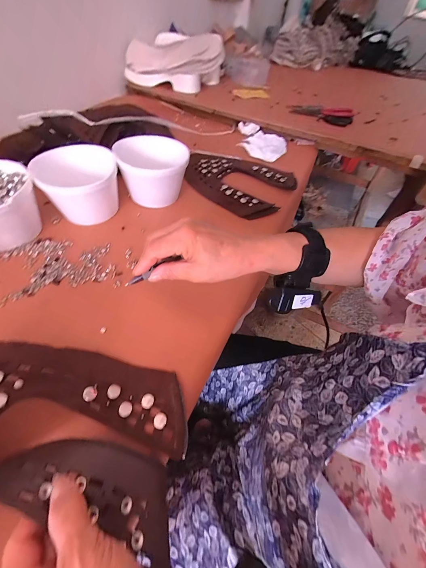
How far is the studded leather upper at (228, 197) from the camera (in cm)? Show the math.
Endpoints: (189, 157), (296, 188)
Physical size ~ 23.5 cm
Apparent size = sqrt((296 - 189)**2 + (188 - 157)**2) = 111 px
Focal length ~ 240 px
Depth = focal length * physical size / apparent size = 240 * 23.5 / 111 = 50.8 cm
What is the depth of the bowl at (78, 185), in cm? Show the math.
Endpoints: (27, 170), (117, 170)
Physical size ~ 14.6 cm
Apparent size = 117 - 27 = 90 px
Depth = focal length * physical size / apparent size = 240 * 14.6 / 90 = 38.9 cm
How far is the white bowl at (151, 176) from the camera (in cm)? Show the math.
Endpoints: (112, 153), (190, 153)
Physical size ~ 13.9 cm
Apparent size = 190 - 112 = 78 px
Depth = focal length * physical size / apparent size = 240 * 13.9 / 78 = 42.8 cm
